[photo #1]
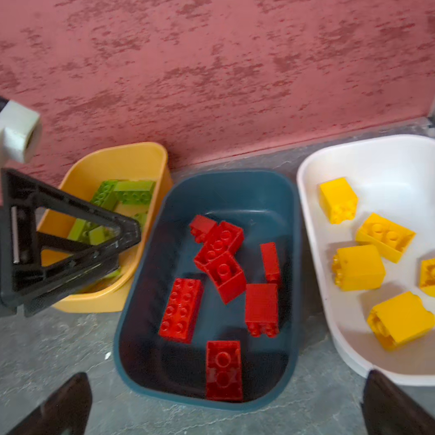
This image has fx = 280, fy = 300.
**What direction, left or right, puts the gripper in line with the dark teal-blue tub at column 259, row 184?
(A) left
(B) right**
B

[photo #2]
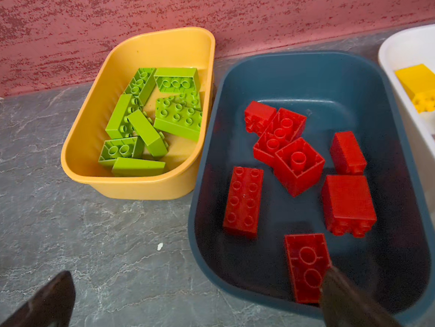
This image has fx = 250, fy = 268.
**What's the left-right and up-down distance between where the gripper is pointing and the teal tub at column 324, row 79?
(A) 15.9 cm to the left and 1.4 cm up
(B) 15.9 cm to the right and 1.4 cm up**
B

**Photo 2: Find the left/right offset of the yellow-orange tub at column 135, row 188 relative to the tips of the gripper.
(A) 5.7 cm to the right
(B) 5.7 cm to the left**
B

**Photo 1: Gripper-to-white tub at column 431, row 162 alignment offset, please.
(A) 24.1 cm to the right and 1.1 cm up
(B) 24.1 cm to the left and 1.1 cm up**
A

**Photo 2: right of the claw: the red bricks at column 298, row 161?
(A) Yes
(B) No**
A

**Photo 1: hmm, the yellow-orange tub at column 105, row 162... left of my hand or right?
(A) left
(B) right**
A

